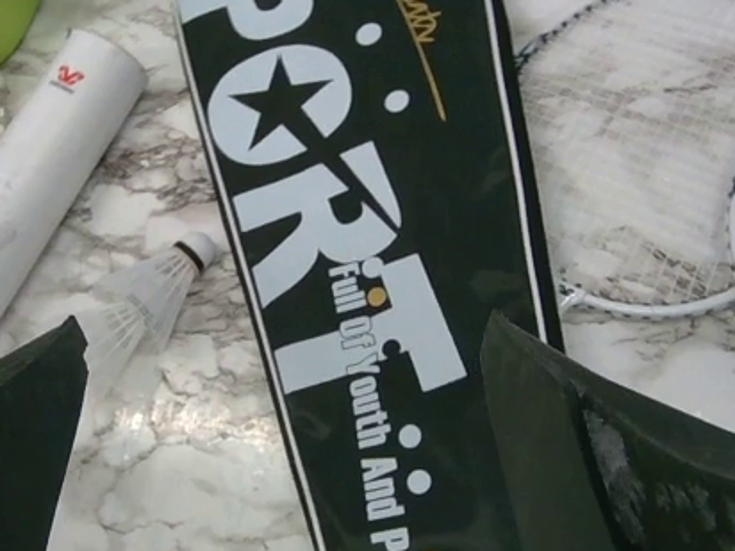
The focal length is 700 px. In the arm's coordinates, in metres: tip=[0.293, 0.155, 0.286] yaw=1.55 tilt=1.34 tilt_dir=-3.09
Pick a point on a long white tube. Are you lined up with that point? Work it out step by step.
Long white tube: pixel (33, 175)
Spot straight below the gripper: (424, 485)
Gap right in the image ≈ -0.247 m
Gap up in the image ≈ 0.209 m
Image right, in the arm's axes = (cos(yaw), sin(yaw)) = (cos(1.55), sin(1.55)) = (0.021, 1.000)
Image up, in the arm's axes = (-sin(yaw), cos(yaw)) = (-1.000, 0.021)
Move = gap right × image right + gap up × image up = -0.247 × (0.021, 1.000) + 0.209 × (-1.000, 0.021) = (-0.214, -0.243) m
New position = tip + move = (0.293, 0.155) + (-0.214, -0.243) = (0.079, -0.088) m
Length of the move = √((-0.214)² + (-0.243)²) = 0.324 m
Lined up (within 0.02 m)? 0.324 ≥ 0.02, so no
